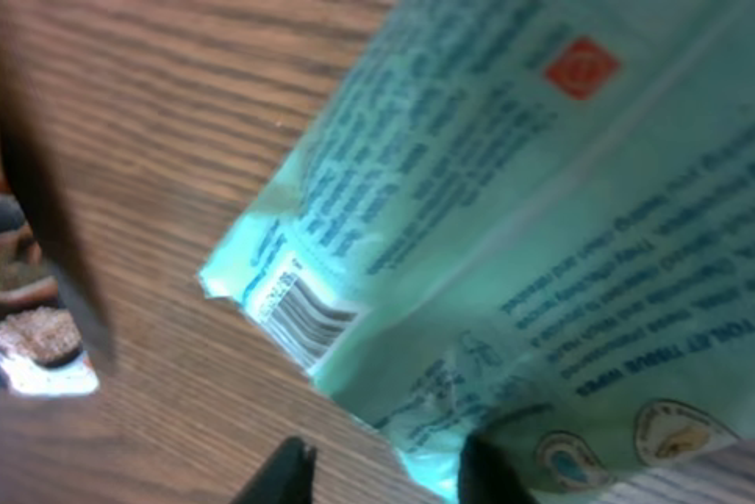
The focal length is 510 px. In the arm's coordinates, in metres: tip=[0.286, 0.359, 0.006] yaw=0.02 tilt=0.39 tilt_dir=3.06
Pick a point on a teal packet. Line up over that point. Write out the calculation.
Teal packet: at (561, 255)
Where the gripper would land: (408, 455)
Gap right in the image ≈ 0.024 m
Gap up in the image ≈ 0.044 m
Image right, in the arm's axes = (cos(yaw), sin(yaw)) = (cos(0.02), sin(0.02)) = (1.000, 0.020)
Image up, in the arm's axes = (-sin(yaw), cos(yaw)) = (-0.020, 1.000)
Move = gap right × image right + gap up × image up = 0.024 × (1.000, 0.020) + 0.044 × (-0.020, 1.000) = (0.023, 0.044) m
Goal = tip + move = (0.286, 0.359) + (0.023, 0.044) = (0.309, 0.403) m
Distance to move = √(0.023² + 0.044²) = 0.050 m
Lined up before moving (within 0.02 m)? 0.050 ≥ 0.02, so no
